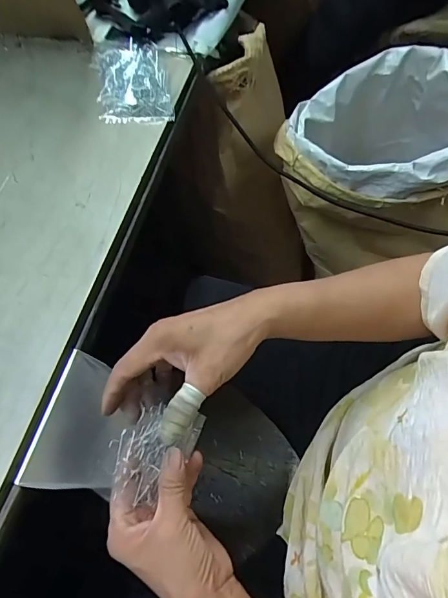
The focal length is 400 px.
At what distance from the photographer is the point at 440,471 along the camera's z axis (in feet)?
0.76

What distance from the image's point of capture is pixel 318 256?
91.0 centimetres

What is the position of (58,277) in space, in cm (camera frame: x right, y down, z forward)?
(-16.8, -2.2, 40.6)

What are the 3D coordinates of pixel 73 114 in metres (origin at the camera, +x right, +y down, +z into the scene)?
(-0.194, -0.238, 0.516)

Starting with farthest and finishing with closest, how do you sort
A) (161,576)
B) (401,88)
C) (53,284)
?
(401,88), (53,284), (161,576)

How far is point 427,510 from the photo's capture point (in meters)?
0.23

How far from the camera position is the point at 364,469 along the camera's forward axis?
298 millimetres

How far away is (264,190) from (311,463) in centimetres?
53.9

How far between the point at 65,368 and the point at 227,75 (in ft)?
1.56

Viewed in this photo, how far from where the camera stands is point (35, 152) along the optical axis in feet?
1.61

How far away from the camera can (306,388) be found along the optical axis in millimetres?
643

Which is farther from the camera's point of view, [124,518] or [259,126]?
[259,126]

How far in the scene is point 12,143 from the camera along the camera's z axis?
0.50 metres

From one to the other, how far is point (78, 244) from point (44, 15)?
1.267 ft

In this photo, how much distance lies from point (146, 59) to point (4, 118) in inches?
7.93

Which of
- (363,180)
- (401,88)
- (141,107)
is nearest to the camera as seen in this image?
(141,107)

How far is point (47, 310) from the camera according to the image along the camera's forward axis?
39.3 centimetres

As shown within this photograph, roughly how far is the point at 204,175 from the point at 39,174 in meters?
0.32

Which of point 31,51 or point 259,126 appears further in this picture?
point 259,126

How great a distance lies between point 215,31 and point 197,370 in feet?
1.75

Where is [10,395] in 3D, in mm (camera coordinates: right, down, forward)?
(-191, 86, 358)

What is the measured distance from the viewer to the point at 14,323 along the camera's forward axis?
0.39 m

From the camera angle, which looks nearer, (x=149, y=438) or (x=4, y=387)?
(x=149, y=438)
